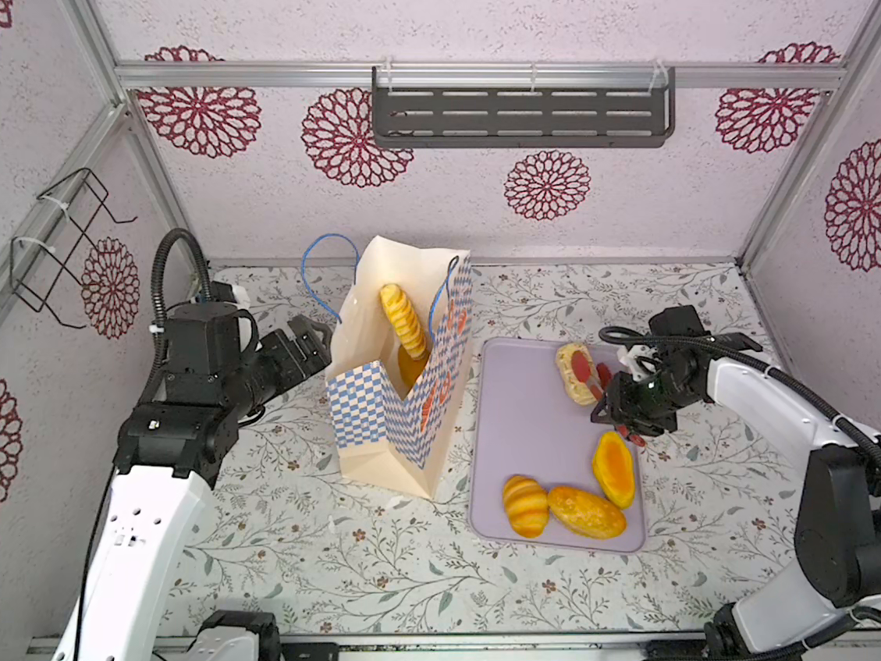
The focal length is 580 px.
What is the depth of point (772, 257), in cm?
122.7
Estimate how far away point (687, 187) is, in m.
1.16
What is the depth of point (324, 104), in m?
1.01
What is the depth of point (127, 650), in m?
0.40
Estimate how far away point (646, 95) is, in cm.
96.2
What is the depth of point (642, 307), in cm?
116.7
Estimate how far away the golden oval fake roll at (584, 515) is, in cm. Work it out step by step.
Actual span ≈ 11.6 cm
Opposite edges: (547, 496), (622, 534)
Span in the image = √((622 − 547)² + (534 − 496)²) = 84 px
Distance from the camera = focal length × actual span / span in the image = 580 × 11.6 / 84 = 80.1 cm
